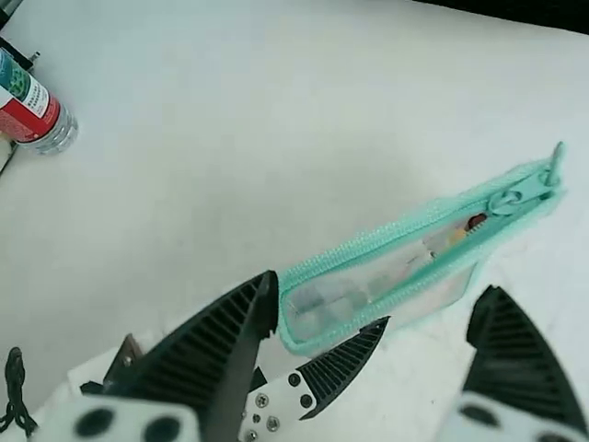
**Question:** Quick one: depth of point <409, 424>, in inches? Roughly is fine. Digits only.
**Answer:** 12

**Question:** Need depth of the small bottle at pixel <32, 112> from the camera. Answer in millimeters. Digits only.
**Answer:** 428

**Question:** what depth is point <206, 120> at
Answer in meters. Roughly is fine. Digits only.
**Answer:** 0.46

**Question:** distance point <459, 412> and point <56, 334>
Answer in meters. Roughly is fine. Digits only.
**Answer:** 0.42

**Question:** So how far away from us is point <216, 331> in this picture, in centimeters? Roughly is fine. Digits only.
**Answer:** 10

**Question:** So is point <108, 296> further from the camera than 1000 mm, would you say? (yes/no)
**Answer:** no

